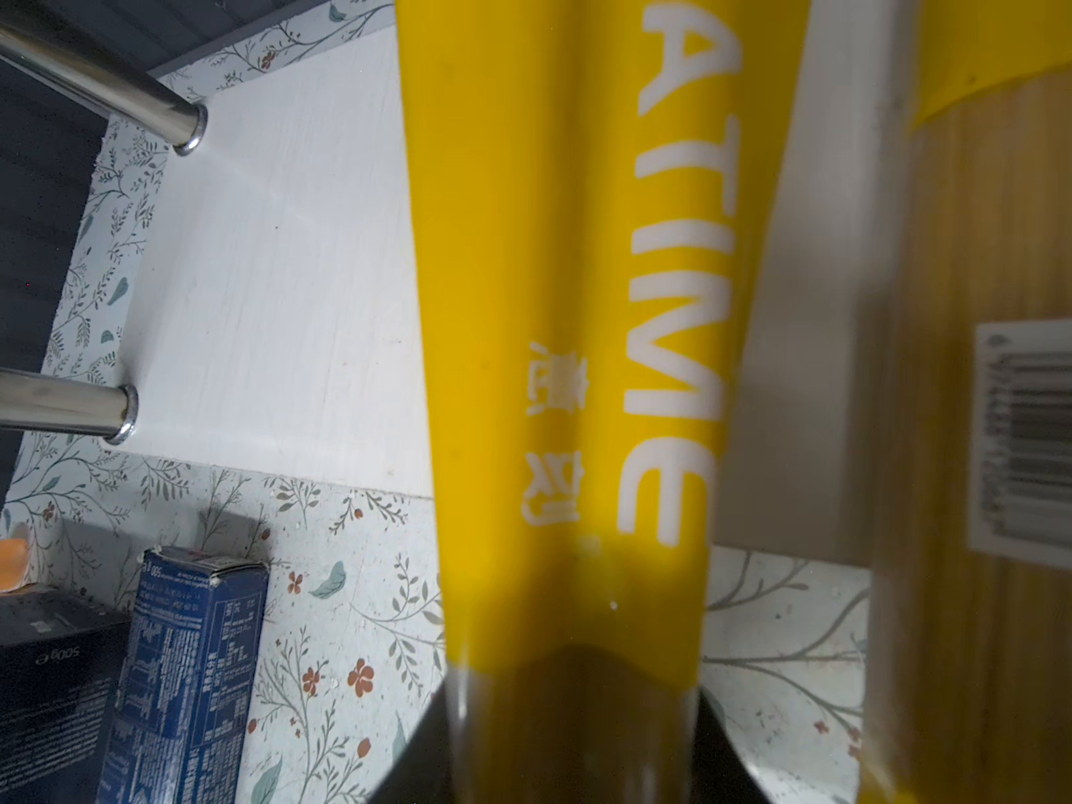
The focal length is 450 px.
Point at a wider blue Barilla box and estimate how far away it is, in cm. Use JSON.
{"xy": [172, 760], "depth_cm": 22.5}
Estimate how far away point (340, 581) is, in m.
0.245
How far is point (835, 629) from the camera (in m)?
0.159
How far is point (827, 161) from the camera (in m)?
0.122
